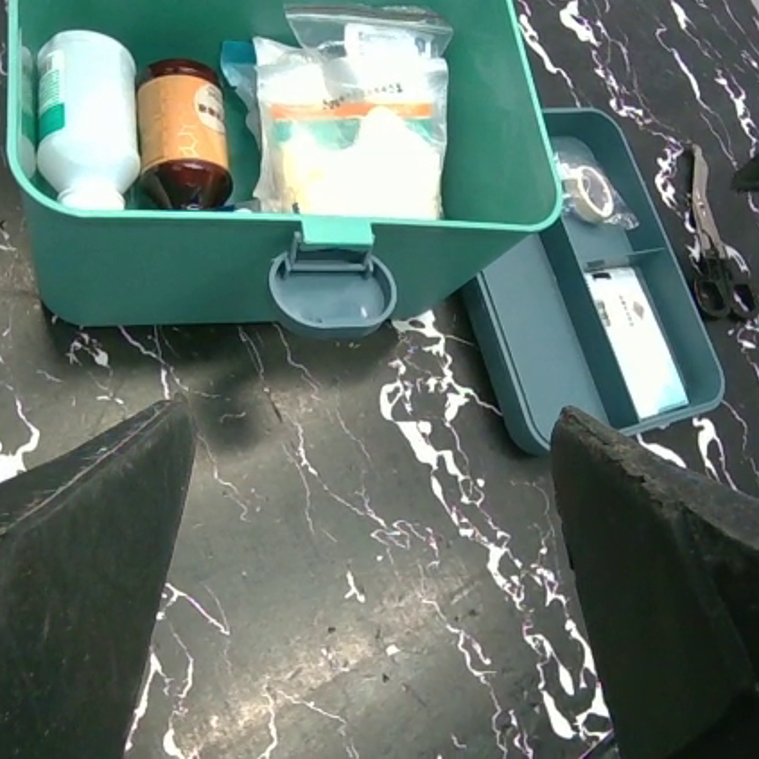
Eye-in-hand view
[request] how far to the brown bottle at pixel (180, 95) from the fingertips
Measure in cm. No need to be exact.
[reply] 25 cm
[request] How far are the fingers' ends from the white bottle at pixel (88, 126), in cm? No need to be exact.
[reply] 24 cm
